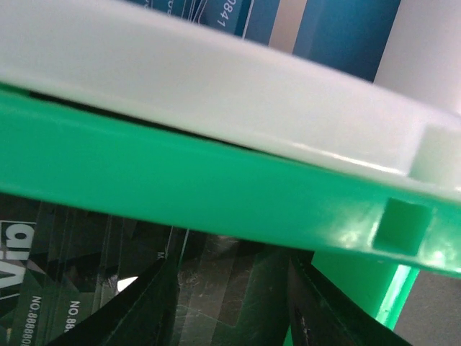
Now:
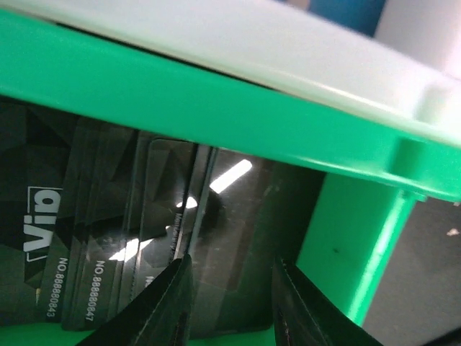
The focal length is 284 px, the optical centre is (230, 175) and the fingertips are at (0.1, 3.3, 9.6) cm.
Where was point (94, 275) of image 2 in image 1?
[68, 317]
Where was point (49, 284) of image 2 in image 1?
[21, 323]
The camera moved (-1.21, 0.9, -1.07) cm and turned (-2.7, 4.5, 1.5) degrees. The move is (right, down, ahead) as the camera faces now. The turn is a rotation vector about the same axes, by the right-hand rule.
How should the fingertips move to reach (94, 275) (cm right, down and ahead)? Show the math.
In image 1: (68, 317)
Lens distortion: small
Without the rotation = (68, 317) rotated by (2.7, -4.5, -1.5) degrees = (45, 312)
Shift in x = 45 - 94 = -49 px
Pixels from centre = 45 - 230 = -185 px
Depth = (focal length · move right - pixels from centre · move ahead) / shift = (284 · (-1.21) - (-185) · (-1.07)) / (-49) = (-343.64 - 197.95) / (-49) = -541.59 / (-49) = 11.1 cm
Right of the camera = (x - centre x) · depth / focal length = (94 - 230) · 11.1 / 284 = -5.3 cm
Down from the camera = (y - centre y) · depth / focal length = (275 - 175) · 11.1 / 284 = 3.9 cm
From the fingertips = (right, down, depth) - fingertips = (-5.3, 3.9, 11.1) - (0.1, 3.3, 9.6) = (-5.4, 0.6, 1.5) cm
If I closed now, would that point be between the fingertips? no
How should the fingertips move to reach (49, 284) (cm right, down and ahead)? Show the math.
In image 1: (21, 323)
Lens distortion: small
Without the rotation = (21, 323) rotated by (2.7, -4.5, -1.5) degrees = (-6, 321)
Shift in x = -6 - 49 = -55 px
Pixels from centre = -6 - 230 = -236 px
Depth = (focal length · move right - pixels from centre · move ahead) / shift = (284 · (-1.21) - (-236) · (-1.07)) / (-55) = (-343.64 - 252.52) / (-55) = -596.16 / (-55) = 10.8 cm
Right of the camera ≈ -7.0 cm
Down from the camera ≈ 4.2 cm
From the fingertips = (right, down, depth) - fingertips = (-7.0, 4.2, 10.8) - (0.1, 3.3, 9.6) = (-7.1, 0.9, 1.2) cm
If I closed now, would that point be between the fingertips? no
